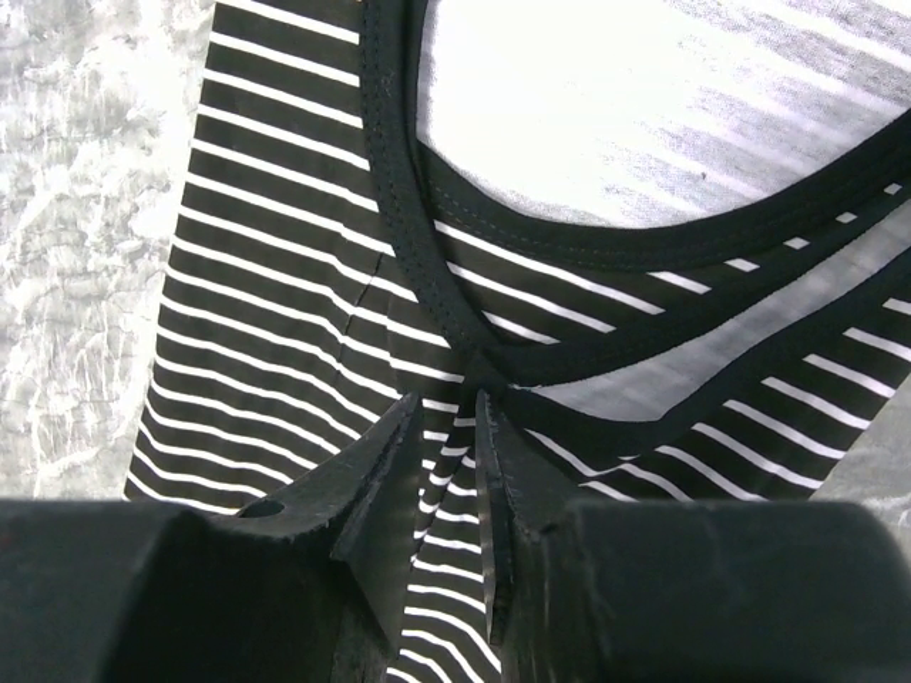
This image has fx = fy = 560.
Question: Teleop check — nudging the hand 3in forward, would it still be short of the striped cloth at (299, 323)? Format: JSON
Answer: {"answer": false}

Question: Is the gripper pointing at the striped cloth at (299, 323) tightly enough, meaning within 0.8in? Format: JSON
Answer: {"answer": false}

